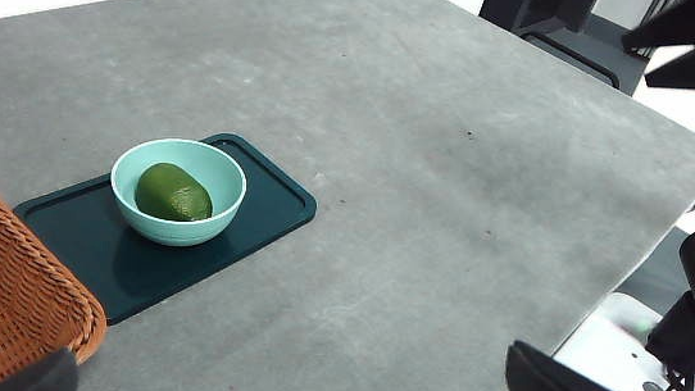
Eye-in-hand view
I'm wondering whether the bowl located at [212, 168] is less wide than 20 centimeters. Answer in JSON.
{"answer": true}
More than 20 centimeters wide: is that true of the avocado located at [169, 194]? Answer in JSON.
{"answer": false}
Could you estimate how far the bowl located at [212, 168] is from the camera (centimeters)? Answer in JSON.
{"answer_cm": 58.2}
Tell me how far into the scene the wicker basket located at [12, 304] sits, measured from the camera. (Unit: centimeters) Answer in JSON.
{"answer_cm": 45.7}
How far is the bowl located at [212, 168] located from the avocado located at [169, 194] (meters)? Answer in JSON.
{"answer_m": 0.065}
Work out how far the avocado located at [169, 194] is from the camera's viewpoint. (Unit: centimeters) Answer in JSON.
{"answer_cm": 53.2}
